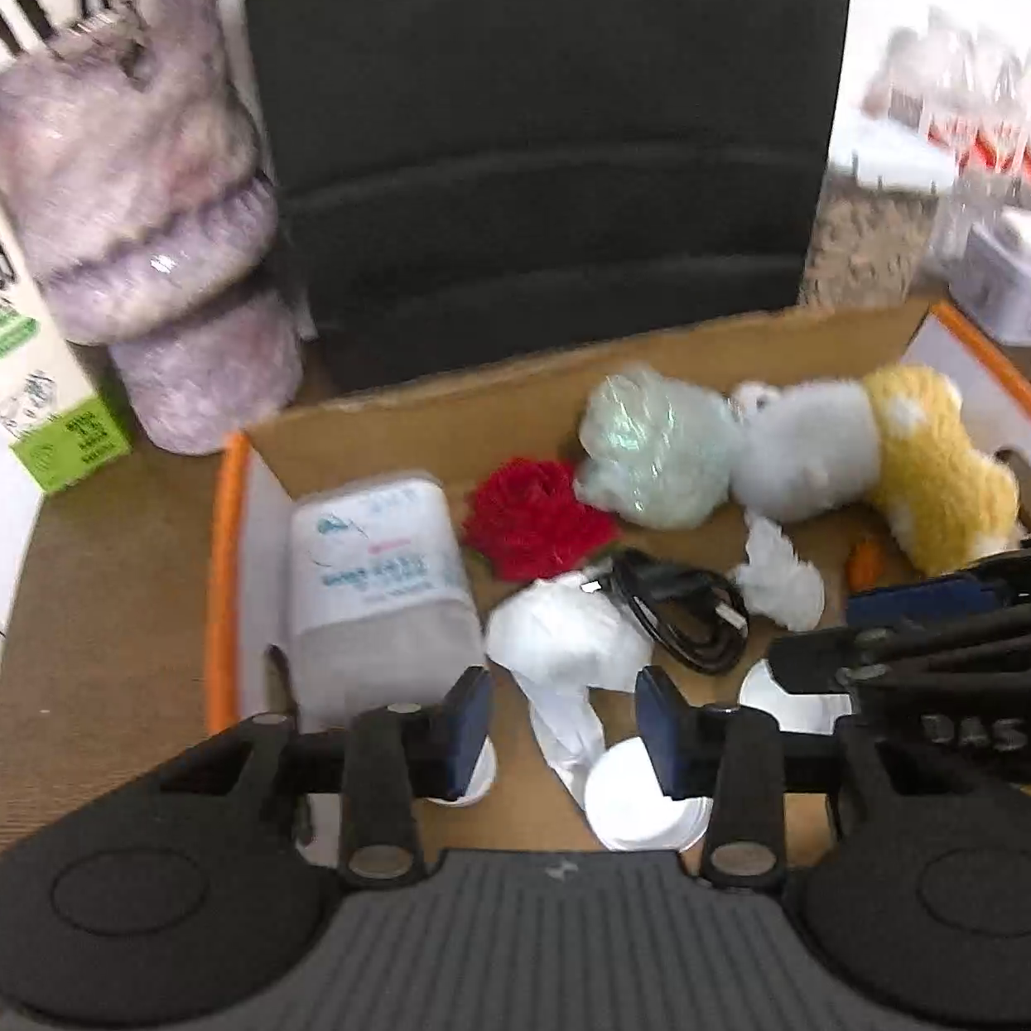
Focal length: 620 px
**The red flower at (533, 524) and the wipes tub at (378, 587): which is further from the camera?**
the red flower

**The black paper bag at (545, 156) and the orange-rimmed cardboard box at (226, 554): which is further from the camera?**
the black paper bag

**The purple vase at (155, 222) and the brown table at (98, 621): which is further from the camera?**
the brown table

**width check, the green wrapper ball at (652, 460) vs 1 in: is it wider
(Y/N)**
Y

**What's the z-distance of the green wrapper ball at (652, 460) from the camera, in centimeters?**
22.2 cm

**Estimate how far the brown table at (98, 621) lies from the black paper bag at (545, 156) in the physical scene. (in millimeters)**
303 mm

